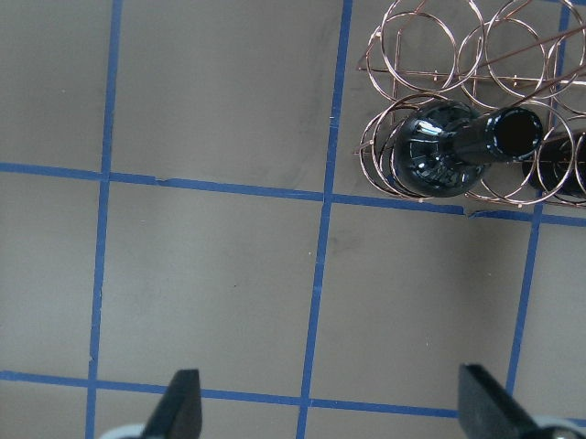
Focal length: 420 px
[INFO] end effector centering move for the bottle near (x=446, y=145): Right: 0.09 metres and up: 0.10 metres
[INFO] the bottle near (x=446, y=145) observed depth: 0.28 metres
